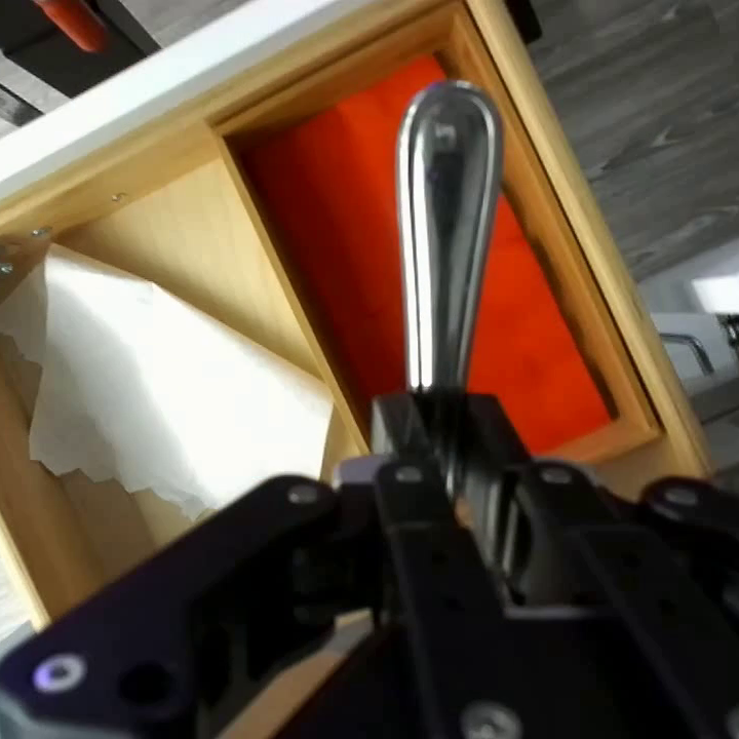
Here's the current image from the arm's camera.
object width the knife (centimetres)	1.9
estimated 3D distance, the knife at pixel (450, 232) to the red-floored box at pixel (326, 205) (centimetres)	31.9
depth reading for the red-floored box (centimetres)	46.6
